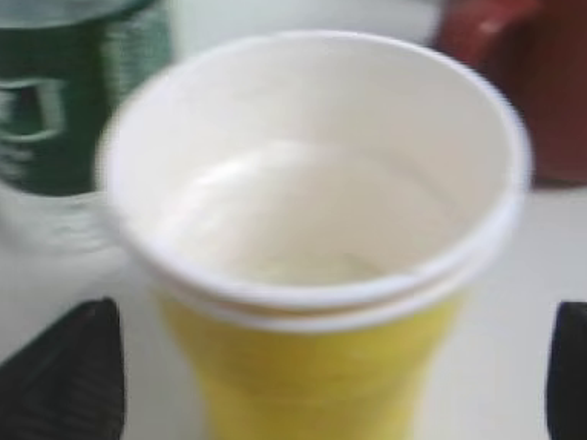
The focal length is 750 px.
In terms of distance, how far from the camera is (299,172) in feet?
0.51

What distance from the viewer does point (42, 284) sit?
214 mm

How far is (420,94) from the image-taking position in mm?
143

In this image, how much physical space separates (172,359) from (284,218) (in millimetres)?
59

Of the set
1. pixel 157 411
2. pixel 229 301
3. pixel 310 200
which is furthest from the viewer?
pixel 157 411

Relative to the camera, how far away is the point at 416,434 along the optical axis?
177 mm

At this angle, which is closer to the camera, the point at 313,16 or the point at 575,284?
the point at 575,284

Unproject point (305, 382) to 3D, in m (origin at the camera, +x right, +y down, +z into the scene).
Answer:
(0.002, 0.024, 0.116)

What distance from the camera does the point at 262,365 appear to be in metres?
0.11

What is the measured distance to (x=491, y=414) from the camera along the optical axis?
0.589ft

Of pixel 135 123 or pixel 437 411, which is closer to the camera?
pixel 135 123

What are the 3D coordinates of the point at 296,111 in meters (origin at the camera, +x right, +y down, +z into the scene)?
(0.001, -0.022, 0.151)

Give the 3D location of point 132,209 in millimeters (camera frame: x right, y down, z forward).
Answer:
(-25, -2, 119)

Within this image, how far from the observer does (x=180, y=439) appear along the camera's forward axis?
17.8cm

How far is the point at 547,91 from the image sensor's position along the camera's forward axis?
21.4cm

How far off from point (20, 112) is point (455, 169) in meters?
0.11

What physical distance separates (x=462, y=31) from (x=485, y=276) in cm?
6.8

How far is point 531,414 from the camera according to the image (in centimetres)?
17.9

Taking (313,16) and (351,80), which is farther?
(313,16)

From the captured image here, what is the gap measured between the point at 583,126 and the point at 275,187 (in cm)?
11.1

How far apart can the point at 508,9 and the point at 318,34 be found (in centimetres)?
7.9

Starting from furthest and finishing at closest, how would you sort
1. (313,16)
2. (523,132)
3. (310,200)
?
(313,16), (523,132), (310,200)

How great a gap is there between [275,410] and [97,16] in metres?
0.10
